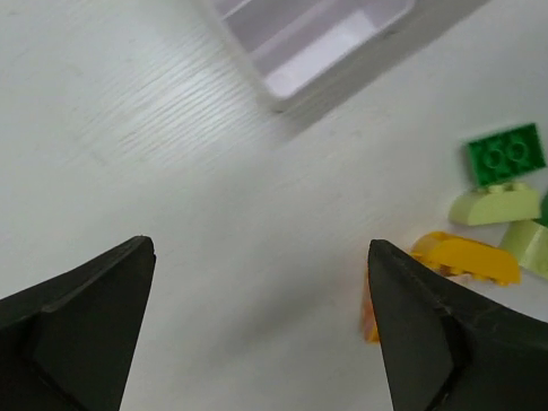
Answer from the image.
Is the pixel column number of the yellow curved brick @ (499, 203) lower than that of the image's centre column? No.
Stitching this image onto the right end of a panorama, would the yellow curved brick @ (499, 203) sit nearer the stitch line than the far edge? No.
